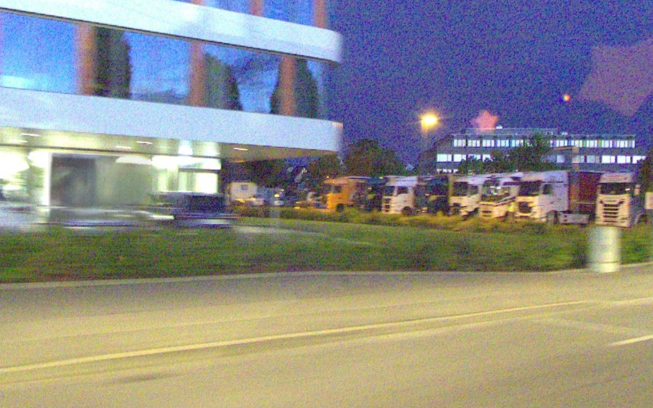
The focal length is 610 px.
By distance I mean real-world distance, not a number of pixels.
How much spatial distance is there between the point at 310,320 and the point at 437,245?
22.8 feet

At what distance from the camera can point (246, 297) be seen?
9825 millimetres

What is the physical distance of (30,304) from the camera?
831 centimetres

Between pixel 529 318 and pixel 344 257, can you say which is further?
pixel 344 257

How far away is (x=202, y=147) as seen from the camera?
940 inches

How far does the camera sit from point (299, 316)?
849 centimetres

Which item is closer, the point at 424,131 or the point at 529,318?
the point at 529,318

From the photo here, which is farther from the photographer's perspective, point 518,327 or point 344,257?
point 344,257

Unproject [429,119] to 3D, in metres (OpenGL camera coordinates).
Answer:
(5.49, 4.47, -34.95)

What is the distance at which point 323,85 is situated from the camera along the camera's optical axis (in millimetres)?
24870

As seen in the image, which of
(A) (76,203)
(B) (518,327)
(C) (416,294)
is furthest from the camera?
(A) (76,203)

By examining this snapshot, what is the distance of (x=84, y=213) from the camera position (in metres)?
13.4

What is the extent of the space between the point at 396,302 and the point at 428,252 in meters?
5.04

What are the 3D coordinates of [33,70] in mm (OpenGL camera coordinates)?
(-9204, 4063, -18153)

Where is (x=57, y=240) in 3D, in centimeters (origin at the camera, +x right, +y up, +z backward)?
(-487, -65, -1048)

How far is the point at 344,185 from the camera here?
67.6 m

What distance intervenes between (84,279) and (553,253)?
11.4m

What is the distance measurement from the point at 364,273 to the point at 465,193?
4262cm

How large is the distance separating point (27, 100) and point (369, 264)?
38.4ft

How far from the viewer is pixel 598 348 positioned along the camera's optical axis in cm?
769

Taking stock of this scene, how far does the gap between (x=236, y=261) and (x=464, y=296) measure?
4524 millimetres

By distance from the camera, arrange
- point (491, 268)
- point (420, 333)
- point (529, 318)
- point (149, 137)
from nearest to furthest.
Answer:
point (420, 333)
point (529, 318)
point (491, 268)
point (149, 137)

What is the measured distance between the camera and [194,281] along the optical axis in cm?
1120
